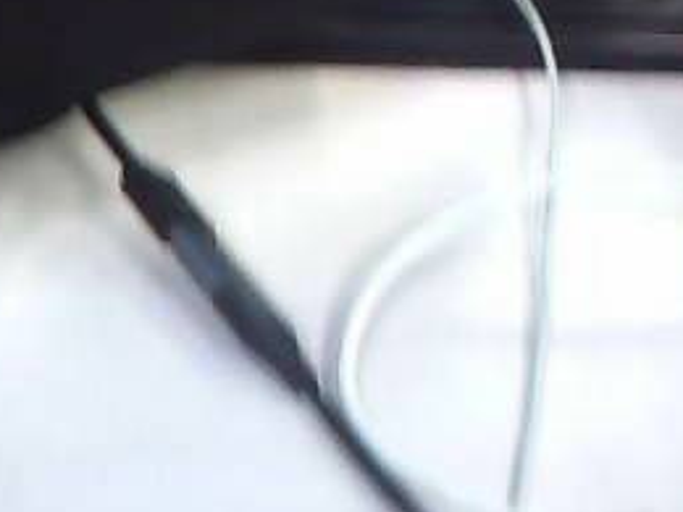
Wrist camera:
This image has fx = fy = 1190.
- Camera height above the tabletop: 22.3 cm.
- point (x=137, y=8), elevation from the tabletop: 7.0 cm.
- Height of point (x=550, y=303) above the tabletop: 0.0 cm.
